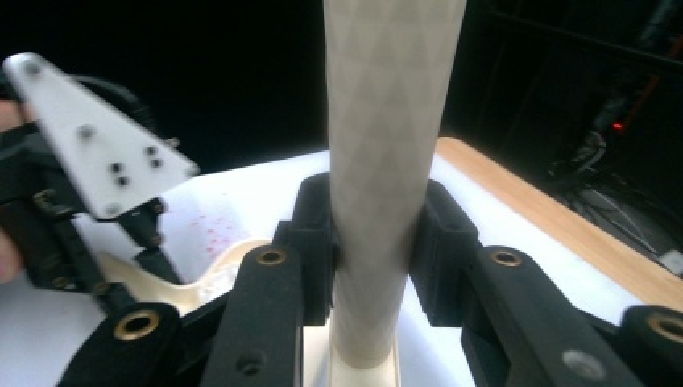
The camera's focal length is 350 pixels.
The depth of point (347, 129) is 72 millimetres.
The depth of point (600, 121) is 1530 millimetres.
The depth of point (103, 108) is 154 millimetres.
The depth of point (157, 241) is 243 millimetres.
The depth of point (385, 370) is 147 millimetres.
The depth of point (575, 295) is 300 millimetres.
